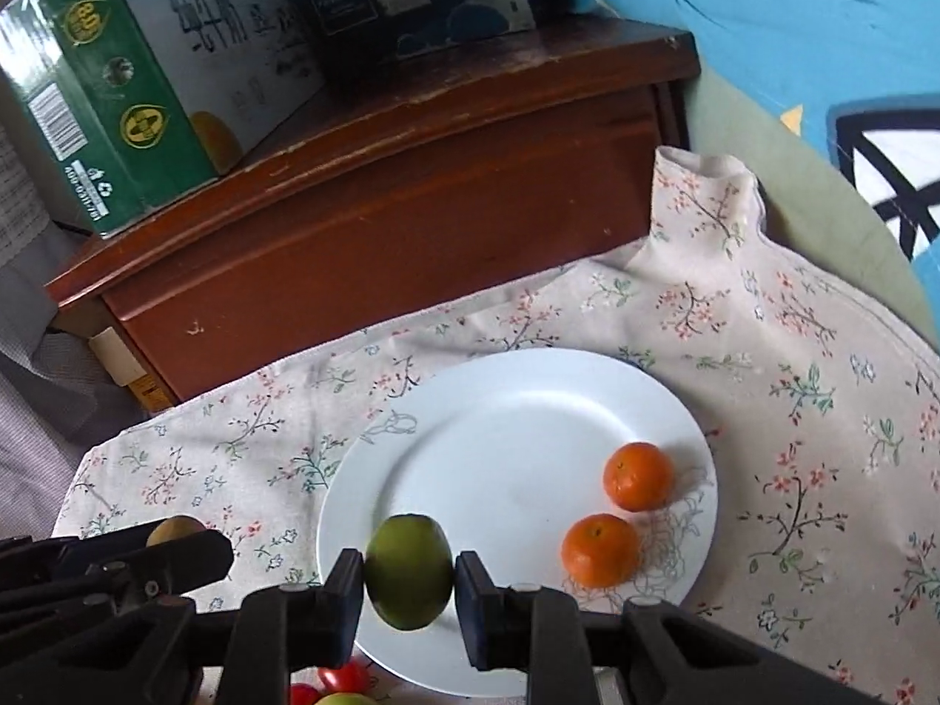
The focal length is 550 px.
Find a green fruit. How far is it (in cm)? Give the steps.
Location: (406, 562)
Edge pixels: (405, 515), (410, 629)
Size in the image = √((410 - 405)² + (629 - 515)²) = 114 px
True size ≈ 3.1 cm
Distance from the camera = focal length × true size / size in the image = 550 × 3.1 / 114 = 15.0 cm
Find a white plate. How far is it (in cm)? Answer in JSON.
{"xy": [501, 445], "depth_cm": 30.2}
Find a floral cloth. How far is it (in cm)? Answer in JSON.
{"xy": [858, 552], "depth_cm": 17.8}
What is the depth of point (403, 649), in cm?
23.3
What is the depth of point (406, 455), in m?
0.319
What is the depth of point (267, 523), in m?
0.332
